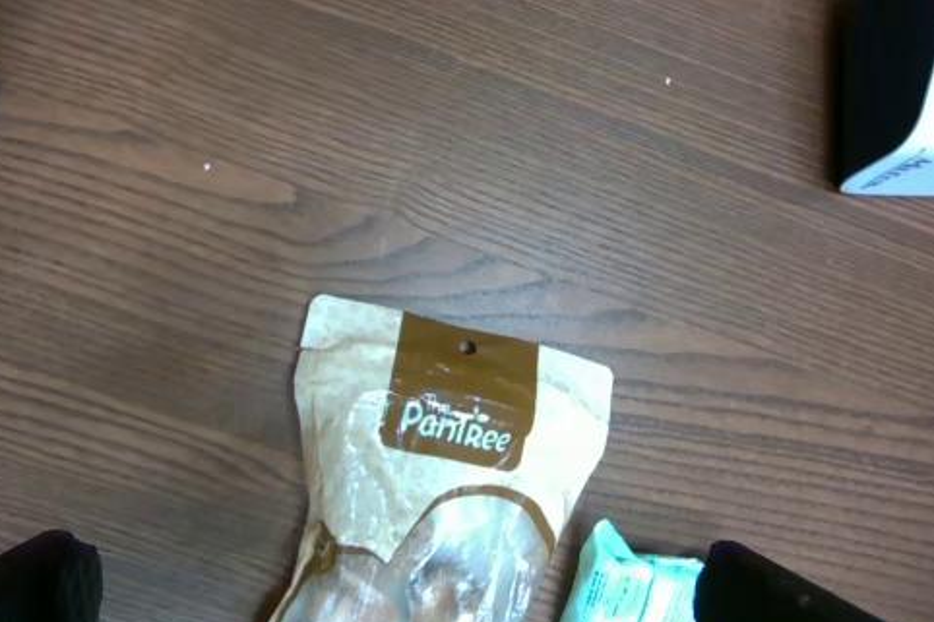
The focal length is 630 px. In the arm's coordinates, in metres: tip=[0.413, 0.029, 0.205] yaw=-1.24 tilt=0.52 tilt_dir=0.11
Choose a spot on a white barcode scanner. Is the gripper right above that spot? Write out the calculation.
White barcode scanner: pixel (933, 93)
Spot straight below the gripper: (338, 443)
Offset right in the picture ~ 0.255 m
Offset up in the picture ~ 0.154 m
Picture right, in the arm's axes = (cos(yaw), sin(yaw)) = (cos(-1.24), sin(-1.24)) = (0.325, -0.946)
Picture up, in the arm's axes = (-sin(yaw), cos(yaw)) = (0.946, 0.325)
Move = offset right * picture right + offset up * picture up = 0.255 * (0.325, -0.946) + 0.154 * (0.946, 0.325) = (0.229, -0.191) m
Target = tip + move = (0.413, 0.029) + (0.229, -0.191) = (0.642, -0.162) m
Length of the move = sqrt(0.229**2 + (-0.191)**2) = 0.298 m
Lined up (within 0.02 m)? 0.298 >= 0.02, so no
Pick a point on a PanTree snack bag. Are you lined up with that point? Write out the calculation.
PanTree snack bag: pixel (436, 502)
Spot straight below the gripper: (338, 443)
Offset right in the picture ~ 0.044 m
Offset up in the picture ~ -0.027 m
Picture right, in the arm's axes = (cos(yaw), sin(yaw)) = (cos(-1.24), sin(-1.24)) = (0.325, -0.946)
Picture up, in the arm's axes = (-sin(yaw), cos(yaw)) = (0.946, 0.325)
Move = offset right * picture right + offset up * picture up = 0.044 * (0.325, -0.946) + (-0.027) * (0.946, 0.325) = (-0.011, -0.050) m
Target = tip + move = (0.413, 0.029) + (-0.011, -0.050) = (0.402, -0.021) m
Length of the move = sqrt((-0.011)**2 + (-0.050)**2) = 0.051 m
Lined up (within 0.02 m)? 0.051 >= 0.02, so no
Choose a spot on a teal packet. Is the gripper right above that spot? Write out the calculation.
Teal packet: pixel (634, 607)
Spot straight below the gripper: (338, 443)
Offset right in the picture ~ 0.136 m
Offset up in the picture ~ -0.076 m
Picture right, in the arm's axes = (cos(yaw), sin(yaw)) = (cos(-1.24), sin(-1.24)) = (0.325, -0.946)
Picture up, in the arm's axes = (-sin(yaw), cos(yaw)) = (0.946, 0.325)
Move = offset right * picture right + offset up * picture up = 0.136 * (0.325, -0.946) + (-0.076) * (0.946, 0.325) = (-0.028, -0.153) m
Target = tip + move = (0.413, 0.029) + (-0.028, -0.153) = (0.385, -0.124) m
Length of the move = sqrt((-0.028)**2 + (-0.153)**2) = 0.156 m
Lined up (within 0.02 m)? 0.156 >= 0.02, so no
